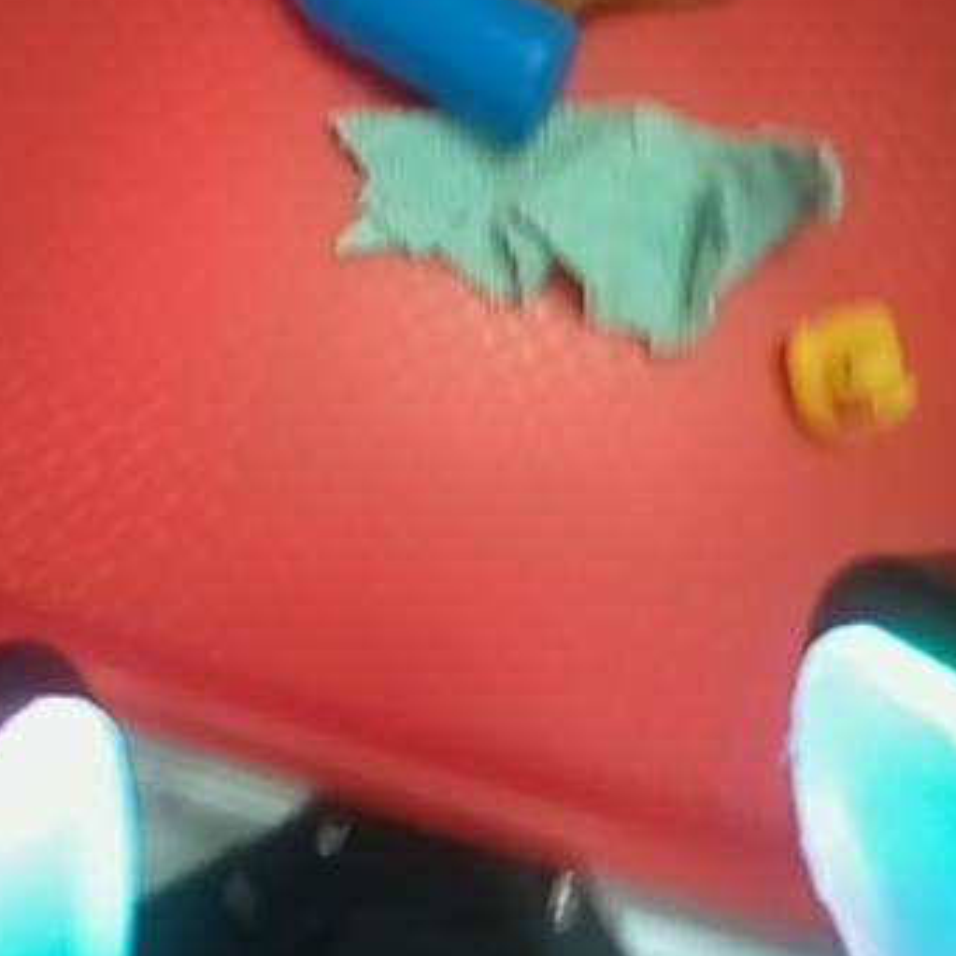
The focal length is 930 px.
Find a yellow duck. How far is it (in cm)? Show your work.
Location: (850, 385)
Edges: (829, 315), (868, 432)
Size in the image = sqrt((868 - 829)**2 + (432 - 315)**2) = 123 px
Actual size ~ 3.4 cm
Distance = focal length * actual size / size in the image = 930 * 3.4 / 123 = 25.7 cm
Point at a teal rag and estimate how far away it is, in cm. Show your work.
Location: (660, 206)
Edges: (357, 161), (767, 253)
Size in the image = sqrt((767 - 357)**2 + (253 - 161)**2) = 420 px
Actual size ~ 11.4 cm
Distance = focal length * actual size / size in the image = 930 * 11.4 / 420 = 25.2 cm
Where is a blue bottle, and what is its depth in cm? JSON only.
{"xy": [452, 35], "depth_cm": 23.3}
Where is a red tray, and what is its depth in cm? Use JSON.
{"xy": [410, 542], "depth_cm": 24.5}
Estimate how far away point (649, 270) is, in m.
0.252
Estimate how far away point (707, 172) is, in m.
0.252
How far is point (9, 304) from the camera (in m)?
0.248
